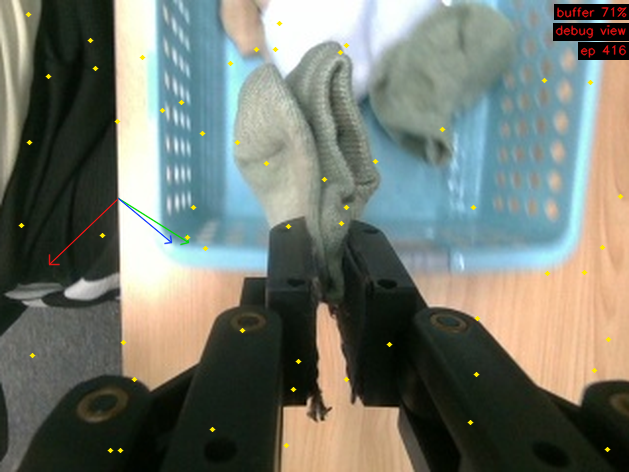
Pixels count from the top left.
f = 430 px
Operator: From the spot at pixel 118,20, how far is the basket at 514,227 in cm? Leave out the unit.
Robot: 27.0
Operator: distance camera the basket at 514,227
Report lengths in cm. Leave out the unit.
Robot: 26.4
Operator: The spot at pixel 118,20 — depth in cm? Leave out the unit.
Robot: 25.2
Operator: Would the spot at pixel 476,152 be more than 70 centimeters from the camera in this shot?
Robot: Nope.
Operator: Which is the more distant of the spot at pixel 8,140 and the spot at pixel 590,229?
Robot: spot at pixel 590,229
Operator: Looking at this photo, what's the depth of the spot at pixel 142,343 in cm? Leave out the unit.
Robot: 28.5
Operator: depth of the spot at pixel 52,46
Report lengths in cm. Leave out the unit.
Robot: 26.8
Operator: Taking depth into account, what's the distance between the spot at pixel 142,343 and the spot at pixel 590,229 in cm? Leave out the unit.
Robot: 32.4
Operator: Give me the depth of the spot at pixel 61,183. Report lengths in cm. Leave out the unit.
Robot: 29.4
